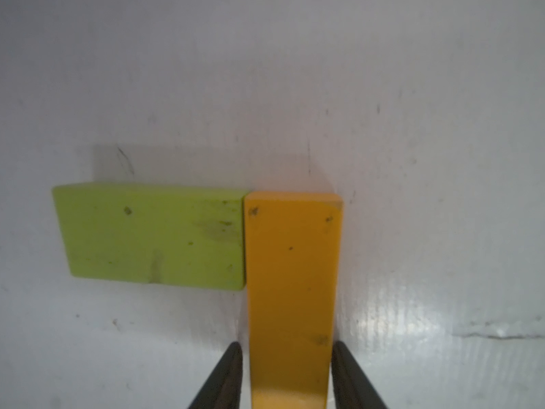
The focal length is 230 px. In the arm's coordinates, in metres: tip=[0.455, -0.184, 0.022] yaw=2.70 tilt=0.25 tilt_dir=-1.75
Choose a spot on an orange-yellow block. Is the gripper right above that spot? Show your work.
Orange-yellow block: at (292, 275)
Spot straight below the gripper: (274, 346)
Offset right in the picture ≈ 0.007 m
Offset up in the picture ≈ 0.040 m
Picture right, in the arm's axes = (cos(yaw), sin(yaw)) = (cos(2.70), sin(2.70)) = (-0.904, 0.427)
Picture up, in the arm's axes = (-sin(yaw), cos(yaw)) = (-0.427, -0.904)
Move = offset right × picture right + offset up × picture up = 0.007 × (-0.904, 0.427) + 0.040 × (-0.427, -0.904) = (-0.023, -0.033) m
Goal = tip + move = (0.455, -0.184) + (-0.023, -0.033) = (0.432, -0.217) m
Distance to move = √((-0.023)² + (-0.033)²) = 0.040 m
Lined up (within 0.02 m)? 0.040 ≥ 0.02, so no
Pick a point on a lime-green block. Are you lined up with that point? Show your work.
Lime-green block: at (153, 235)
Spot straight below the gripper: (274, 346)
Offset right in the picture ≈ -0.036 m
Offset up in the picture ≈ 0.050 m
Picture right, in the arm's axes = (cos(yaw), sin(yaw)) = (cos(2.70), sin(2.70)) = (-0.904, 0.427)
Picture up, in the arm's axes = (-sin(yaw), cos(yaw)) = (-0.427, -0.904)
Move = offset right × picture right + offset up × picture up = -0.036 × (-0.904, 0.427) + 0.050 × (-0.427, -0.904) = (0.011, -0.061) m
Goal = tip + move = (0.455, -0.184) + (0.011, -0.061) = (0.466, -0.245) m
Distance to move = √(0.011² + (-0.061)²) = 0.062 m
Lined up (within 0.02 m)? 0.062 ≥ 0.02, so no
